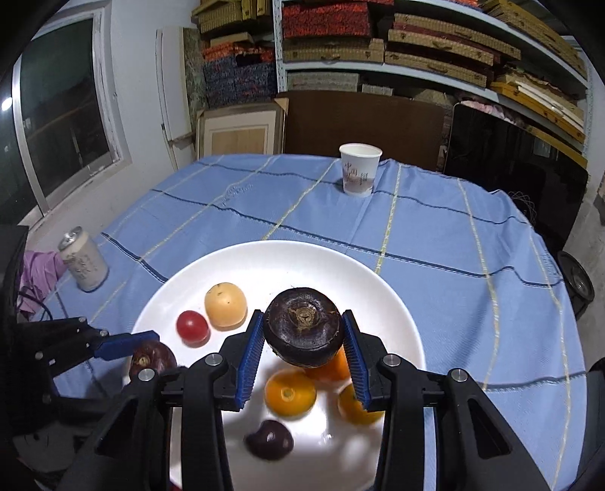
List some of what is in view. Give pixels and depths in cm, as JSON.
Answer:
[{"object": "white paper cup", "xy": [359, 170], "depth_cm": 36.1}]

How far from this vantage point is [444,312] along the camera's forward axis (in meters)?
0.22

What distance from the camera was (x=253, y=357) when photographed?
3.58 inches

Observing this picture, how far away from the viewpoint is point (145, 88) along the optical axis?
2.753 feet

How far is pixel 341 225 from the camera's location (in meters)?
0.34

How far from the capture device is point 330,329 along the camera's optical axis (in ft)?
0.35

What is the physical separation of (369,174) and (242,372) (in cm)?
37.1

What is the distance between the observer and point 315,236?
1.067 feet

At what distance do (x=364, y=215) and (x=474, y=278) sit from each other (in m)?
0.20

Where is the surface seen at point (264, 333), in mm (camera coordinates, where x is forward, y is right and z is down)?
(111, -20, 38)

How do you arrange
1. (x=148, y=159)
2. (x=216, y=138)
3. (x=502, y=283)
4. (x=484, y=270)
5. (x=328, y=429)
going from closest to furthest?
(x=328, y=429)
(x=502, y=283)
(x=484, y=270)
(x=148, y=159)
(x=216, y=138)

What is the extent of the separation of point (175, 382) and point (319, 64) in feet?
4.40

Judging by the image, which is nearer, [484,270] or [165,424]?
[165,424]

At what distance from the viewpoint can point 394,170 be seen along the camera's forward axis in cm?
47.9

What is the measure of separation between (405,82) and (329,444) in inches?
53.85

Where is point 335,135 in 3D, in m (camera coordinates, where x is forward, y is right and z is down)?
(1.098, 0.163, -0.642)

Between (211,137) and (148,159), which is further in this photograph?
(211,137)

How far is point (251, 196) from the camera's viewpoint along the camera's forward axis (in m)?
0.41
